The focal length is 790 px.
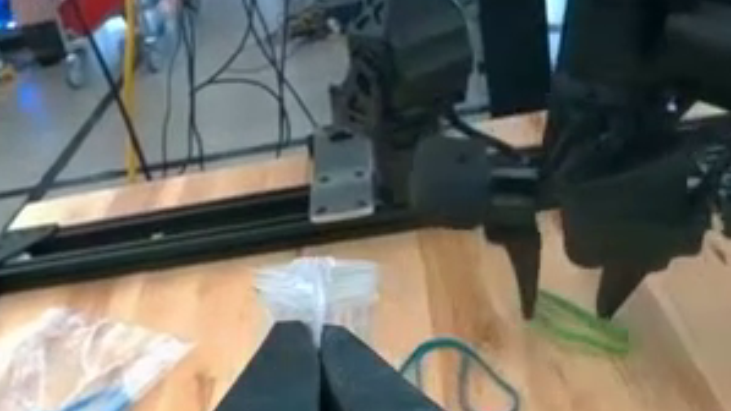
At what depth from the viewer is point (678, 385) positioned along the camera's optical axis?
17.31 inches

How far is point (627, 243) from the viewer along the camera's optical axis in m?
0.394

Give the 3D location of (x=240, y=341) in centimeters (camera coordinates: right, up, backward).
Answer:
(-8.6, -9.2, -53.2)

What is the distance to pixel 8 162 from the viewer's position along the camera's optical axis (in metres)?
3.125

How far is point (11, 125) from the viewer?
11.692 ft

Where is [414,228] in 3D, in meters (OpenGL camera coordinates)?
(0.035, -0.018, -0.624)

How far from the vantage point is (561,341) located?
1.590 ft

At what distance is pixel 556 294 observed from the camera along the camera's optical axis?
0.525 meters

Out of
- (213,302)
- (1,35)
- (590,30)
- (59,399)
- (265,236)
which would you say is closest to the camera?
(590,30)

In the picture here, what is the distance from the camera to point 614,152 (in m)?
0.399

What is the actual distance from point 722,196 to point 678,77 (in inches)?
3.61

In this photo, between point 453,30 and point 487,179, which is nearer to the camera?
point 487,179

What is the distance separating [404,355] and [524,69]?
0.570 meters

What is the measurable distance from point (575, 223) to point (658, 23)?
0.319 feet

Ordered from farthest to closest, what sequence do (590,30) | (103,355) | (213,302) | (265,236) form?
(265,236) → (213,302) → (103,355) → (590,30)

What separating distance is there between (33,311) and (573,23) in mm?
455

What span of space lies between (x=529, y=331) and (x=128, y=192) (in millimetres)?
440

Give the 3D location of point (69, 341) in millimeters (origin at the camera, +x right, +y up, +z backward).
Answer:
(-218, -100, -557)

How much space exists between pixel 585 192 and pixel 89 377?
336mm

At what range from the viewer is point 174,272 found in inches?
24.69

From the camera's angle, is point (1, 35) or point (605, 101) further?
point (1, 35)

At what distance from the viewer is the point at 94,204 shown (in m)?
0.755

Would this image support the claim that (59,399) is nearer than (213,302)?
Yes
